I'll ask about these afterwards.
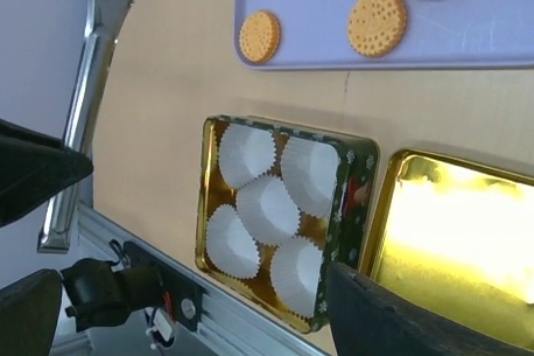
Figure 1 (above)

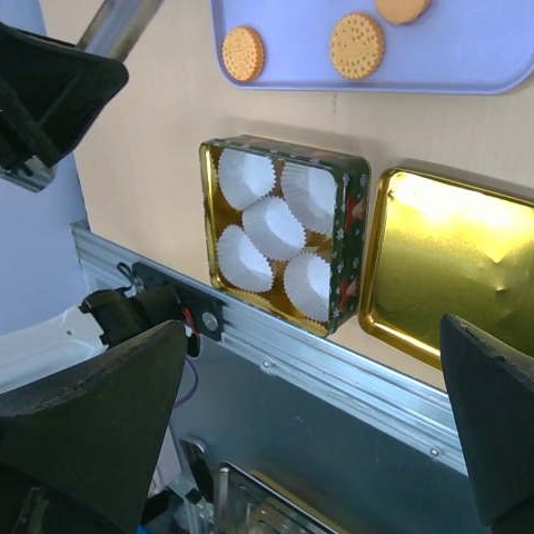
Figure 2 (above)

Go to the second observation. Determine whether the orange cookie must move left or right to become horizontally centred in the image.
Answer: left
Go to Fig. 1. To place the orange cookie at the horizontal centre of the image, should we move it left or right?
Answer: left
